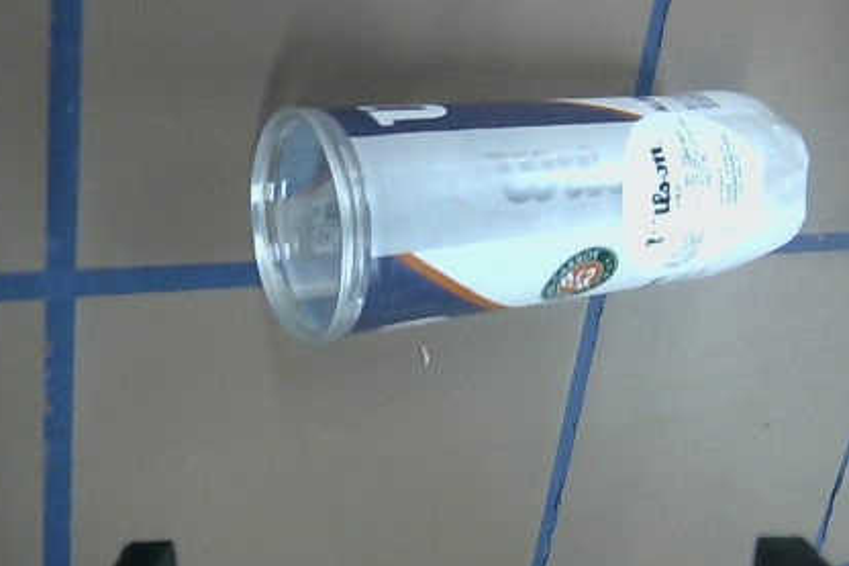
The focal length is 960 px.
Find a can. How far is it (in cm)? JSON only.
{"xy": [521, 211], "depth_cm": 31.0}
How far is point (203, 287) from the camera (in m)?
0.34
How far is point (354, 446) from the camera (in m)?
0.40
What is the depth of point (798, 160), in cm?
37.4
